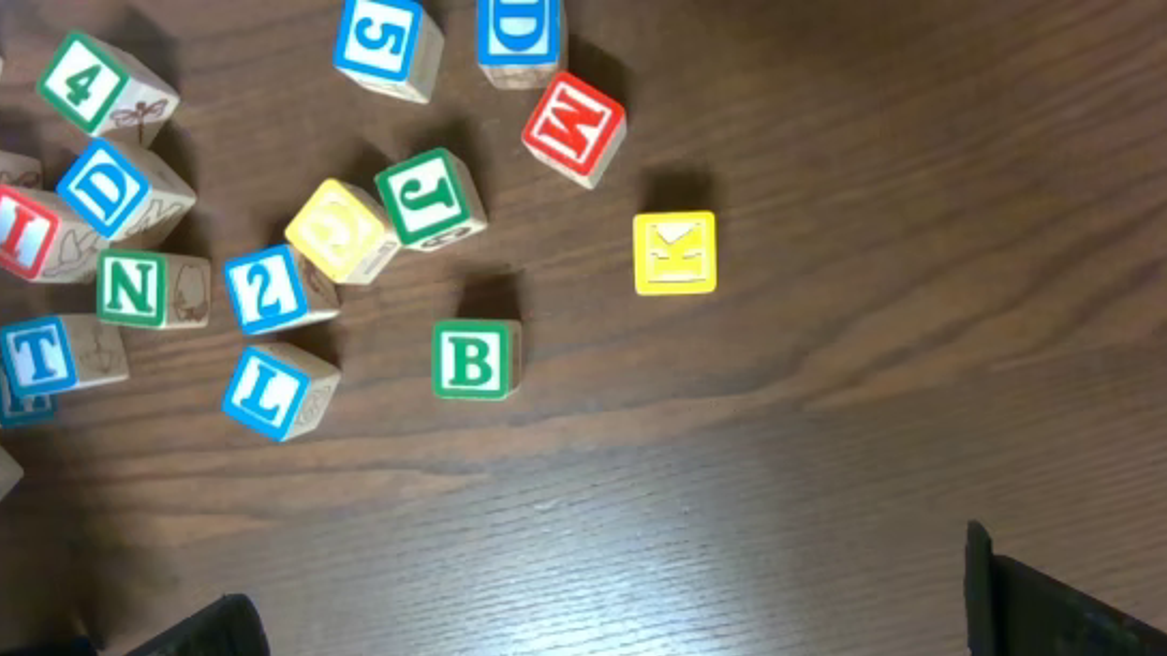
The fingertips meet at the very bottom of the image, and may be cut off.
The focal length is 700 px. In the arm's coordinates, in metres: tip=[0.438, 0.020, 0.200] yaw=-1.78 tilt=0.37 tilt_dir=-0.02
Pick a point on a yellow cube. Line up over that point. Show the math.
Yellow cube: pixel (676, 234)
Going straight down, the gripper lands at: (634, 431)
Offset right in the picture ≈ 0.016 m
Offset up in the picture ≈ 0.079 m
Picture right, in the arm's axes = (cos(yaw), sin(yaw)) = (cos(-1.78), sin(-1.78)) = (-0.208, -0.978)
Picture up, in the arm's axes = (-sin(yaw), cos(yaw)) = (0.978, -0.208)
Move = offset right × picture right + offset up × picture up = 0.016 × (-0.208, -0.978) + 0.079 × (0.978, -0.208) = (0.074, -0.032) m
New position = tip + move = (0.438, 0.020) + (0.074, -0.032) = (0.512, -0.012) m
Distance to move = √(0.074² + (-0.032)²) = 0.081 m
Lined up already (within 0.02 m)? 0.081 ≥ 0.02, so no
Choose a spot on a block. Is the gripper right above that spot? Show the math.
Block: pixel (575, 127)
Going straight down, the gripper lands at: (634, 431)
Offset right in the picture ≈ -0.022 m
Offset up in the picture ≈ 0.119 m
Picture right, in the arm's axes = (cos(yaw), sin(yaw)) = (cos(-1.78), sin(-1.78)) = (-0.208, -0.978)
Picture up, in the arm's axes = (-sin(yaw), cos(yaw)) = (0.978, -0.208)
Move = offset right × picture right + offset up × picture up = -0.022 × (-0.208, -0.978) + 0.119 × (0.978, -0.208) = (0.121, -0.003) m
New position = tip + move = (0.438, 0.020) + (0.121, -0.003) = (0.559, 0.017) m
Distance to move = √(0.121² + (-0.003)²) = 0.121 m
Lined up (within 0.02 m)? 0.121 ≥ 0.02, so no
